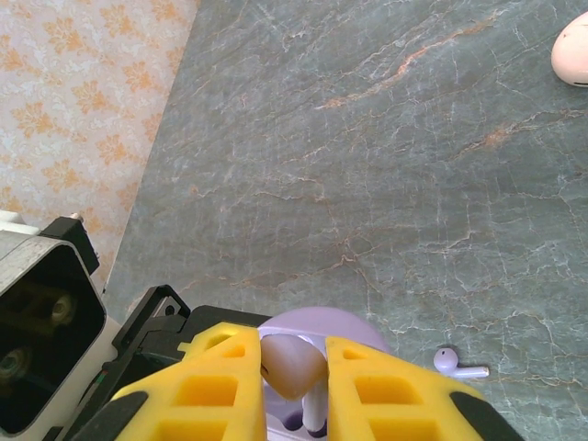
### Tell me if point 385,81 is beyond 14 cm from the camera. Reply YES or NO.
YES

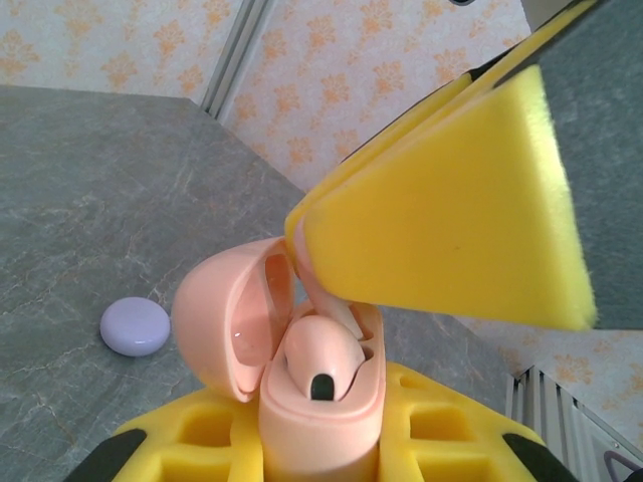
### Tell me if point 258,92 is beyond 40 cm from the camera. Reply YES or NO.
YES

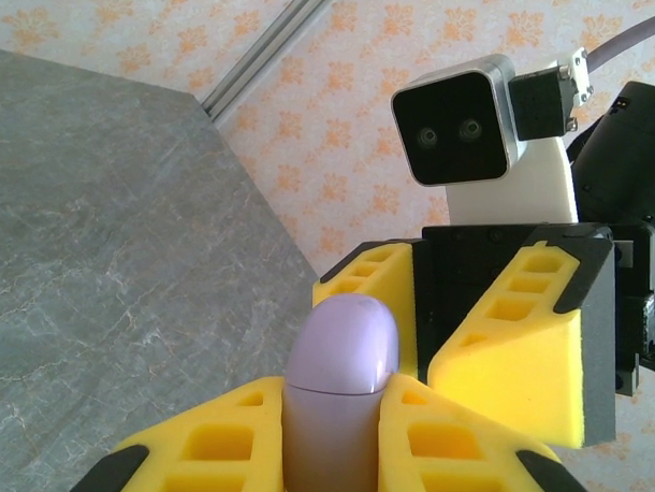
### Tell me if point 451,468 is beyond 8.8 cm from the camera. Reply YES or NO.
NO

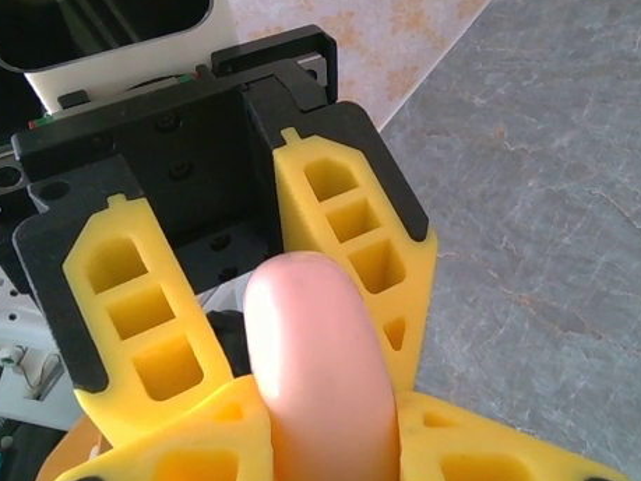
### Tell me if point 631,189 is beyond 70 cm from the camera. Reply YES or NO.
NO

